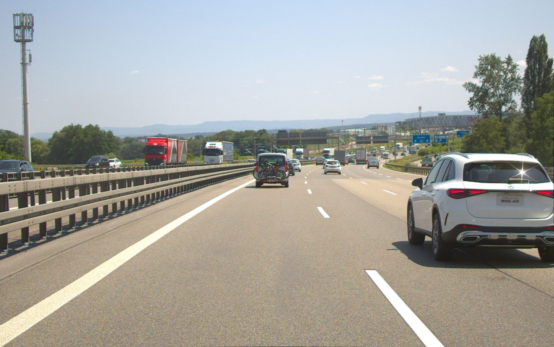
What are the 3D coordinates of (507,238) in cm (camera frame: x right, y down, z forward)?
(296, 86, 1260)

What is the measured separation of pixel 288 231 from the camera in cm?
2049

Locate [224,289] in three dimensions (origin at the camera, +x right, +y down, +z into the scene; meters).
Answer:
(-0.61, 1.40, 11.76)

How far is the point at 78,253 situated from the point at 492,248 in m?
6.81

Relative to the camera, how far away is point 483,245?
12.8m

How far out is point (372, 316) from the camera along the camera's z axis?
32.1 ft

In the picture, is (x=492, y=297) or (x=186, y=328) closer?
(x=186, y=328)

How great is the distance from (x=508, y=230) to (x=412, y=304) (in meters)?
2.65

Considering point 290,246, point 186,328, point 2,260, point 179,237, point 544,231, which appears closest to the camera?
point 186,328

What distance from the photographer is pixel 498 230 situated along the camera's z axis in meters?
12.6

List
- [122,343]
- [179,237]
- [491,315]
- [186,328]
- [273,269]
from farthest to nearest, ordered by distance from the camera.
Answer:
[179,237], [273,269], [491,315], [186,328], [122,343]

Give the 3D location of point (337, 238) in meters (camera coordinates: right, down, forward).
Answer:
(1.21, 1.32, 19.25)

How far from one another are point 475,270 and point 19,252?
714 centimetres

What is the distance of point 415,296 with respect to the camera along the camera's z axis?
11.2 m

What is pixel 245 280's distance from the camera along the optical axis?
1253cm

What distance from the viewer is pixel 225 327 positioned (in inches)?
358

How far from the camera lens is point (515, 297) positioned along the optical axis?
1121 cm

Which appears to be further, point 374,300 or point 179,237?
point 179,237

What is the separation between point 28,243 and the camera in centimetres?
1723

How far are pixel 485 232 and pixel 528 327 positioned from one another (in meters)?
3.67

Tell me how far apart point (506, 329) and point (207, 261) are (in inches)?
257

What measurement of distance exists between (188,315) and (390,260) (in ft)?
19.5

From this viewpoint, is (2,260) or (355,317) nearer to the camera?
(355,317)
